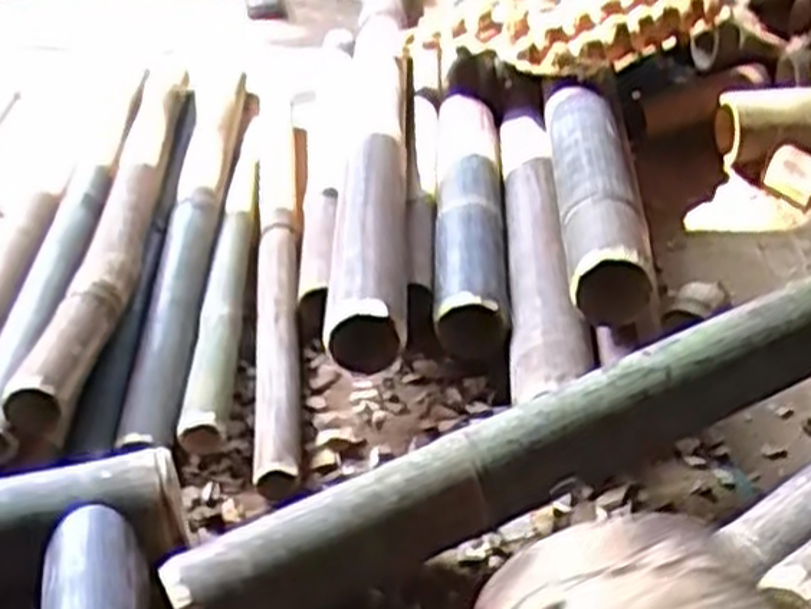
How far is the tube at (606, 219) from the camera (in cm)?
96.0
